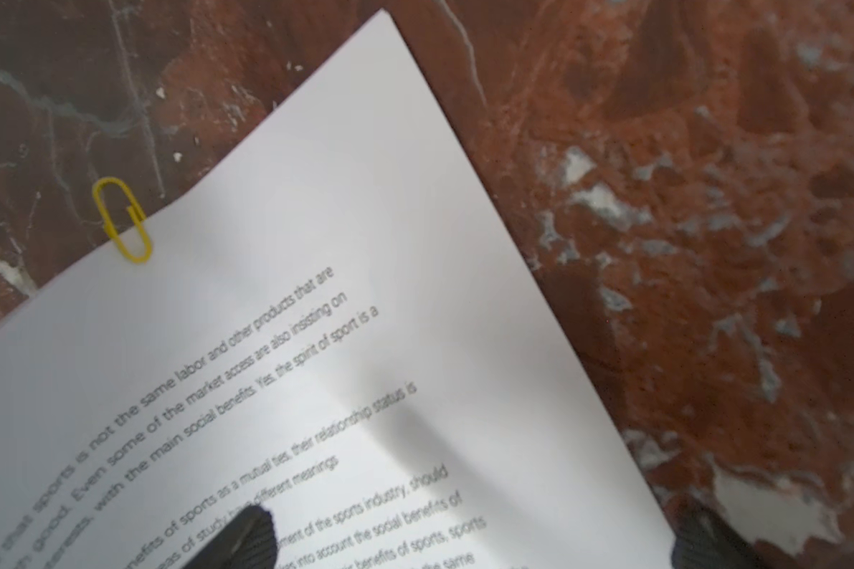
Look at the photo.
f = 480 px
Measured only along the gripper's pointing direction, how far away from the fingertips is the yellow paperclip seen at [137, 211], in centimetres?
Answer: I'd say 6 centimetres.
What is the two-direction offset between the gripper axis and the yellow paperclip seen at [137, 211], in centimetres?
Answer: Move the gripper 9 centimetres to the left and 4 centimetres up.
